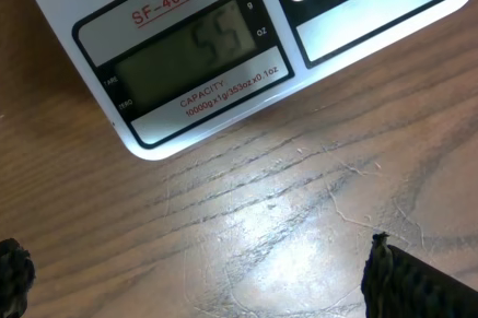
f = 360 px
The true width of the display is 21 millimeters.
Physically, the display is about 51 millimeters in length.
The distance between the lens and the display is 135 millimeters.
